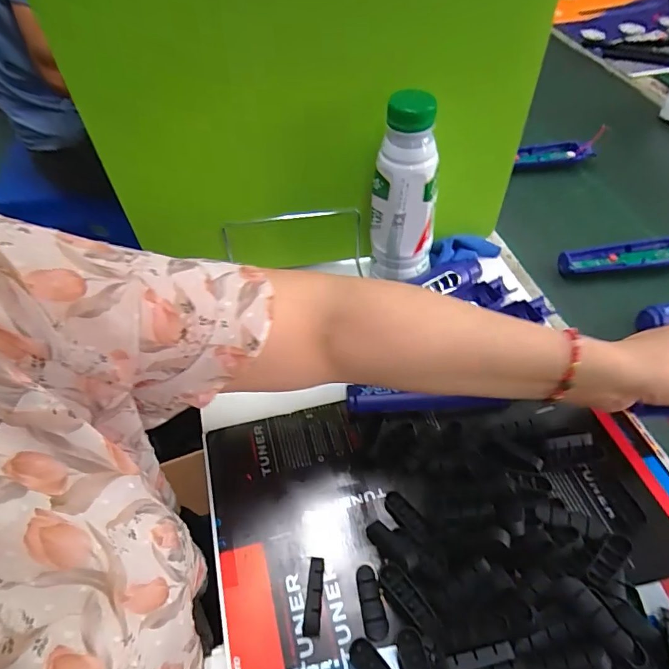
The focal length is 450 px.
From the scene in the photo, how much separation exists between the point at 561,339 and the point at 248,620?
296 millimetres

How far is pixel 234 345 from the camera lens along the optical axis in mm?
272

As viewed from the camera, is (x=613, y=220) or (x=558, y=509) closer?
(x=558, y=509)

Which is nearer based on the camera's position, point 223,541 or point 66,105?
point 223,541

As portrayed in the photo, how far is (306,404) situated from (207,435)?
0.095 m

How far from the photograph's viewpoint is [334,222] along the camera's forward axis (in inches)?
19.92

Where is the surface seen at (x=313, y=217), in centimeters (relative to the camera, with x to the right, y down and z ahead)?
(-2.2, -12.6, 49.7)

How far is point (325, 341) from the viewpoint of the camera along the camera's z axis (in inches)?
12.28

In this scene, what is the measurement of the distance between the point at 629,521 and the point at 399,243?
0.308 m

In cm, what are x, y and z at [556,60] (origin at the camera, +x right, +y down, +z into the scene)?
(45.2, -55.5, 93.7)

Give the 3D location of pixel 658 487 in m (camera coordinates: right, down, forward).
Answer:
(0.263, 0.125, 0.359)

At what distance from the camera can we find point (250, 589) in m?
0.326

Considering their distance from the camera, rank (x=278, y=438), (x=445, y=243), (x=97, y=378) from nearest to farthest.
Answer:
(x=97, y=378) < (x=278, y=438) < (x=445, y=243)

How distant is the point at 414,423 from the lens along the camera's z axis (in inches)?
16.30

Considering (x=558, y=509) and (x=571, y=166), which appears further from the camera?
(x=571, y=166)

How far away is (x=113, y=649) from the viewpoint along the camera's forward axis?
21.2 centimetres

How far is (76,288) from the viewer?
21.7 centimetres

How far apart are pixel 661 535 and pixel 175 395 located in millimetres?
373

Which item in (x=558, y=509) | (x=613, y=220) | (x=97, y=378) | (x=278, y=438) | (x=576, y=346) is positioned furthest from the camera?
(x=613, y=220)

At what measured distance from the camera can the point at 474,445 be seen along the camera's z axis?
37.0cm

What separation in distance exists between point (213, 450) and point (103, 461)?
16.9 centimetres

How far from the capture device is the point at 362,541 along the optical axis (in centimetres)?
34.9

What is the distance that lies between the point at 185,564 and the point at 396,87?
382mm
